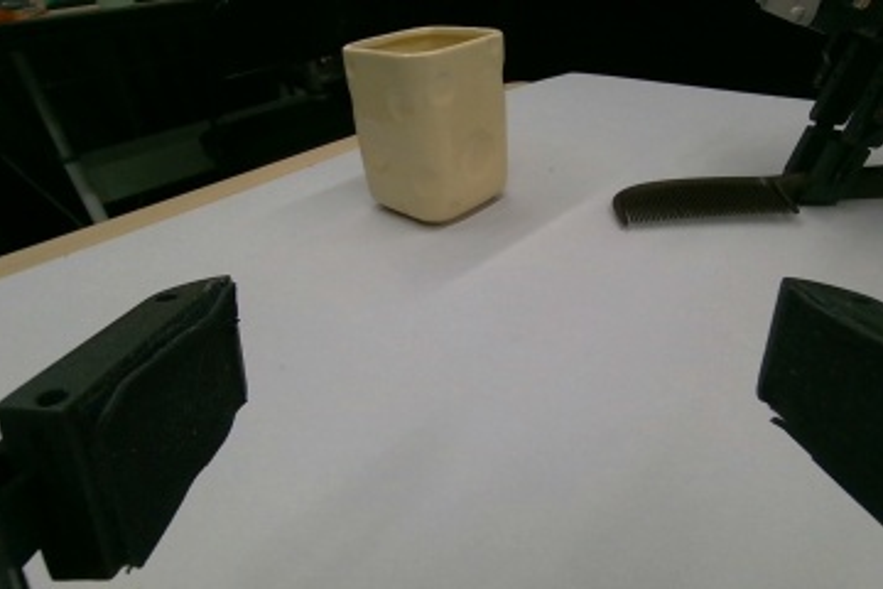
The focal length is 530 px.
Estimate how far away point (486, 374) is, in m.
0.24
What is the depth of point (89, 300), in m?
0.32
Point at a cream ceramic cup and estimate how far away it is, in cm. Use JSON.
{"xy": [425, 72], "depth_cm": 30.1}
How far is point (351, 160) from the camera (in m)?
0.49
